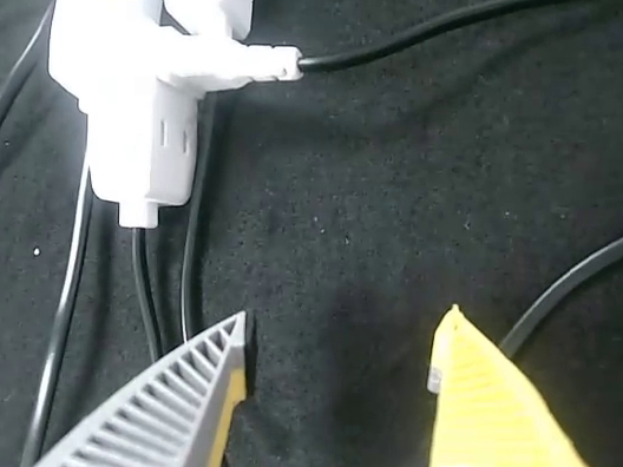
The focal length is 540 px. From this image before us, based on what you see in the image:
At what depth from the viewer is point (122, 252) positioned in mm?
167

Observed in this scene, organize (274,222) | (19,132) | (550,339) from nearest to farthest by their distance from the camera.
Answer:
(550,339) < (274,222) < (19,132)

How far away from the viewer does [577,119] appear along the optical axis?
0.493ft

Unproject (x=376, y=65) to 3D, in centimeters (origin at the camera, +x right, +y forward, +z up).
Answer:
(2.0, 16.5, 5.1)

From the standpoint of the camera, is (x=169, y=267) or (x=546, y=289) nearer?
(x=546, y=289)

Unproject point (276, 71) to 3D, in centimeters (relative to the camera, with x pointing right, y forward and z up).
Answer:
(-0.9, 14.1, 4.3)

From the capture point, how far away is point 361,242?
15.3 centimetres

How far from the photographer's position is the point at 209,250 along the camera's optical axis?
0.529ft

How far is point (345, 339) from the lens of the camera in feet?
0.487

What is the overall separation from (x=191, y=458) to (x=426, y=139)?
0.109 metres

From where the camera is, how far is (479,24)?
162mm

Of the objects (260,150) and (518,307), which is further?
(260,150)

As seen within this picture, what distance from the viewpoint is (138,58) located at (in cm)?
14.1

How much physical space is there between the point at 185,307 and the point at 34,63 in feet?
0.360

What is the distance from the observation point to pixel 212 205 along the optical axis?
0.539ft

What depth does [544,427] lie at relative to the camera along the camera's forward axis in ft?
0.293

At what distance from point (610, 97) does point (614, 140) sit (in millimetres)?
12

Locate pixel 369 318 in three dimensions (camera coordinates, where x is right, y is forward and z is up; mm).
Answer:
(16, 148, -23)

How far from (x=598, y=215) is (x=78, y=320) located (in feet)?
0.497

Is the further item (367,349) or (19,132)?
(19,132)

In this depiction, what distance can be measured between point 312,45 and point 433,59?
37mm

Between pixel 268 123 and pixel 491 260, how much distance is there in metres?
0.077

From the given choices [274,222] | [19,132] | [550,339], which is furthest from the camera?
[19,132]
